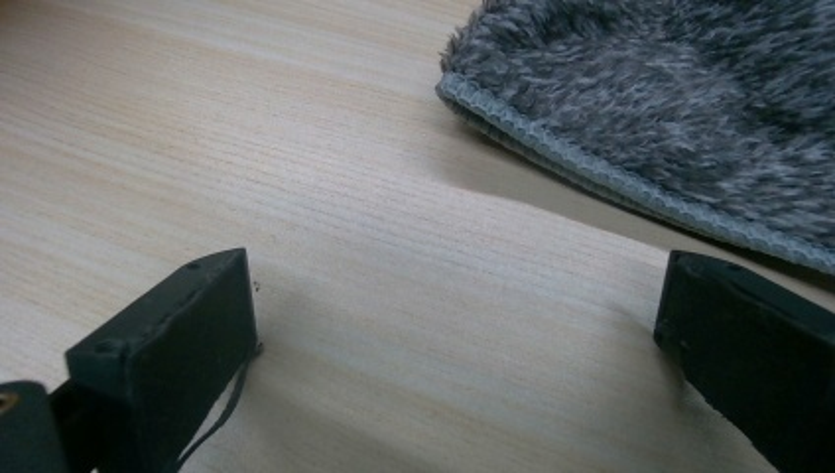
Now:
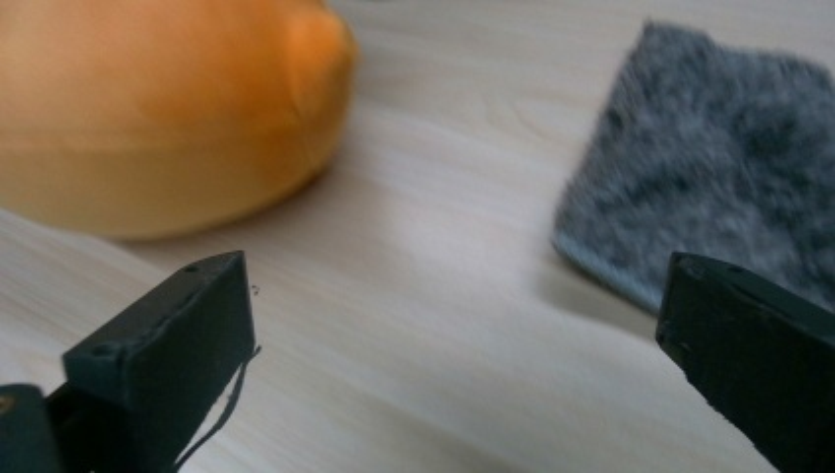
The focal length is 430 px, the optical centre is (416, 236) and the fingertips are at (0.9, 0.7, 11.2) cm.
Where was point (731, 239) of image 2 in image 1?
[665, 83]
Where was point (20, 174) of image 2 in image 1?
out of view
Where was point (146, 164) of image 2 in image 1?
out of view
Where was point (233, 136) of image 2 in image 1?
out of view
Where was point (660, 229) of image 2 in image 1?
[578, 74]
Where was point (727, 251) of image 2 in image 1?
[661, 95]
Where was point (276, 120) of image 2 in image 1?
out of view
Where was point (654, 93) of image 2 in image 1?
out of view
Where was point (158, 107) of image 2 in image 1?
out of view
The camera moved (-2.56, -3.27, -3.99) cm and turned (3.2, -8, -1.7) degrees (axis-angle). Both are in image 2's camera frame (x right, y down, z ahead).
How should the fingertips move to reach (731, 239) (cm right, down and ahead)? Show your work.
Same point in image 1: (665, 83)
Lens distortion: small
Corrected for the turn = (665, 83) rotated by (-3.2, 8, 1.7) degrees = (752, 105)
Shift in y = 105 - 239 = -134 px
Pixels from centre = 105 - 236 = -131 px
Depth = (focal length × move down - pixels from centre × move ahead) / shift = (430 × (-3.27) - (-131) × (-3.99)) / (-134) = (-1406.1 - 522.69) / (-134) = -1928.79 / (-134) = 14.4 cm
Right of the camera ≈ 10.7 cm
Down from the camera ≈ 0.1 cm
Offset = (right, down, depth) - fingertips = (10.7, 0.1, 14.4) - (0.9, 0.7, 11.2) = (9.8, -0.6, 3.2) cm
Would closing now pinch that exact spot? no
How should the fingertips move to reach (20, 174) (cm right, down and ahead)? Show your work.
Same point in image 1: out of view, so can't triangulate
Estimated depth ≈ 12.9 cm
Right of the camera = (x - centre x) × depth / focal length = (20 - 416) × 12.9 / 430 = -11.9 cm
Down from the camera = (y - centre y) × depth / focal length = (174 - 236) × 12.9 / 430 = -1.9 cm
Offset = (right, down, depth) - fingertips = (-11.9, -1.9, 12.9) - (0.9, 0.7, 11.2) = (-12.8, -2.6, 1.7) cm
Would closing now pinch that exact spot? no
